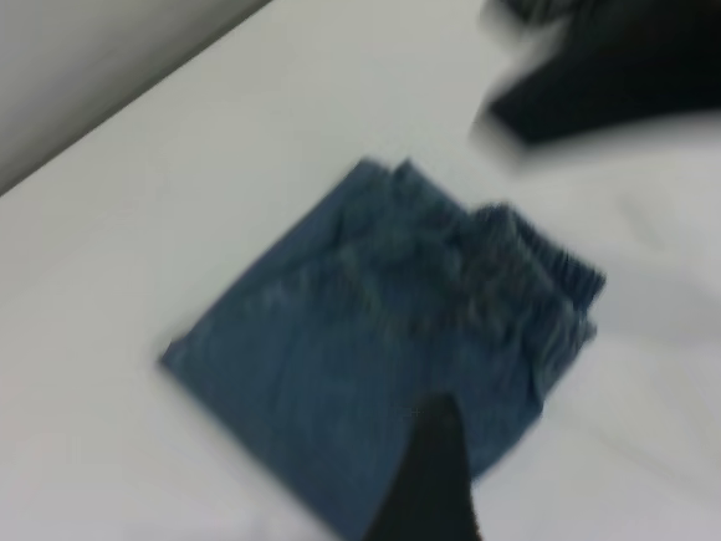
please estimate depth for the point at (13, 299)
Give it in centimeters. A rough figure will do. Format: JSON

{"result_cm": 43}

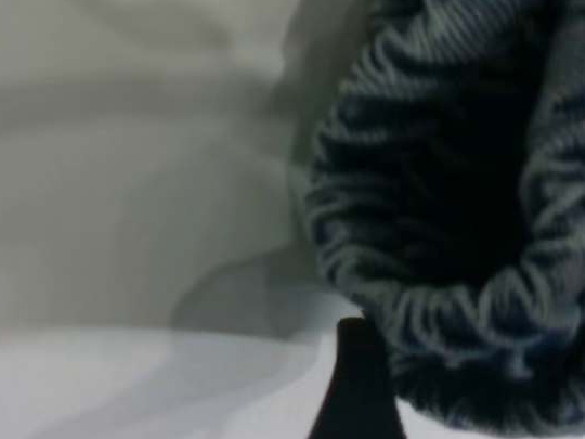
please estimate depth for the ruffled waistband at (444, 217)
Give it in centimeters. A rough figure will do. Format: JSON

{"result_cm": 13}

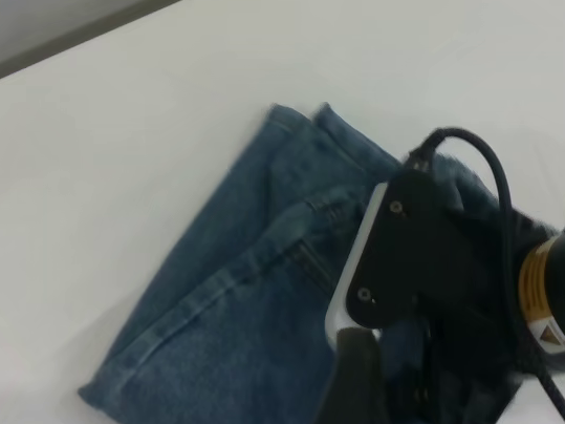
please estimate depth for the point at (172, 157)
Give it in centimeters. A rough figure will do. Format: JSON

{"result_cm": 40}

